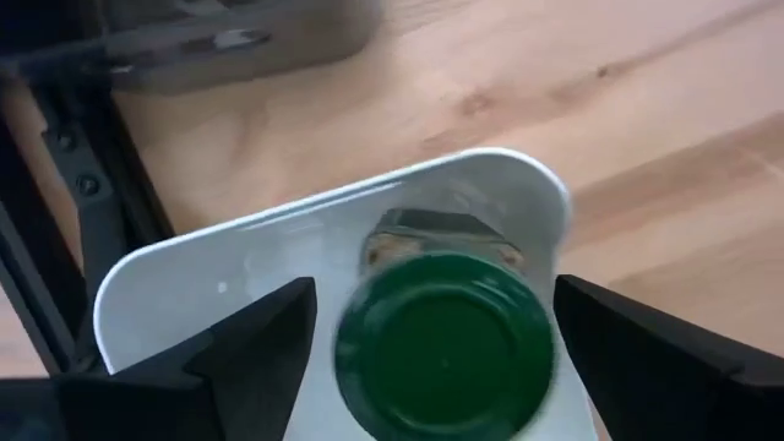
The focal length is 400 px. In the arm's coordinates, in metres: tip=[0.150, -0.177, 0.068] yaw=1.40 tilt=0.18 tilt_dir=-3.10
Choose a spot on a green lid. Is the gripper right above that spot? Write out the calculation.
Green lid: at (445, 350)
Going straight down, the gripper lands at: (431, 294)
Offset right in the image ≈ 0.001 m
Offset up in the image ≈ -0.002 m
Image right, in the arm's axes = (cos(yaw), sin(yaw)) = (cos(1.40), sin(1.40)) = (0.170, 0.985)
Image up, in the arm's axes = (-sin(yaw), cos(yaw)) = (-0.985, 0.170)
Move = offset right × image right + offset up × image up = 0.001 × (0.170, 0.985) + (-0.002) × (-0.985, 0.170) = (0.002, 0.001) m
Goal = tip + move = (0.150, -0.177) + (0.002, 0.001) = (0.152, -0.176) m
Length of the move = √(0.002² + 0.001²) = 0.002 m
Lined up (within 0.02 m)? 0.002 < 0.02, so yes
